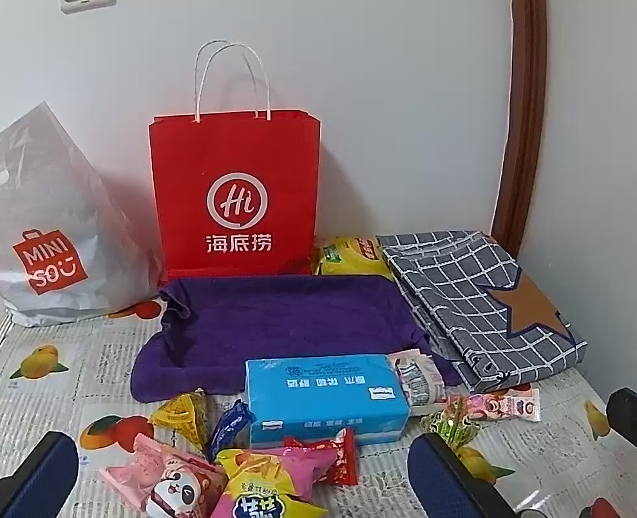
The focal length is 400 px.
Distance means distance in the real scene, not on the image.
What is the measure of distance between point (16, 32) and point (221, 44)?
34.2 cm

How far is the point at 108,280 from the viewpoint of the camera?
0.493 m

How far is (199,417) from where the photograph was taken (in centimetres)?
33.1

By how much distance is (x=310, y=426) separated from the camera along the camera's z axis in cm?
33.5

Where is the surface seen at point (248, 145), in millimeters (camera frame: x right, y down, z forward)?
(-87, -152, 508)

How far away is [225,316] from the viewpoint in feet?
1.785

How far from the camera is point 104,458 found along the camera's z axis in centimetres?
30.9

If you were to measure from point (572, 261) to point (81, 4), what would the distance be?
952mm

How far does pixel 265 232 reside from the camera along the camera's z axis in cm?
57.0

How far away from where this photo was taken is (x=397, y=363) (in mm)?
424

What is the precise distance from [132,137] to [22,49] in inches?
10.11

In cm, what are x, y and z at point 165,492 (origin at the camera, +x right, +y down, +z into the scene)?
(-11.0, 17.4, 24.2)

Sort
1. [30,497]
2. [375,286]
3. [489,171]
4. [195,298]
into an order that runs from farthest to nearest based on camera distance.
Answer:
1. [489,171]
2. [375,286]
3. [195,298]
4. [30,497]

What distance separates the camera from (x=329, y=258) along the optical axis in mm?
642

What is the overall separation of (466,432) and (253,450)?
0.730 ft

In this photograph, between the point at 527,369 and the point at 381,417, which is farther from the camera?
the point at 527,369

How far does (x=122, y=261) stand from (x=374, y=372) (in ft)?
1.211

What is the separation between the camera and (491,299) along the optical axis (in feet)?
2.027

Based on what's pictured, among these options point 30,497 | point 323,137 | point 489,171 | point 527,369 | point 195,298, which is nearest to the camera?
point 30,497

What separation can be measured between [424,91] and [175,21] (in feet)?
1.440

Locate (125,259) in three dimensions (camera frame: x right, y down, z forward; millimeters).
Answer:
(-268, -5, 510)

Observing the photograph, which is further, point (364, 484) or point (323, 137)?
point (323, 137)

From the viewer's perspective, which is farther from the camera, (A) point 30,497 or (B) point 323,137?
(B) point 323,137
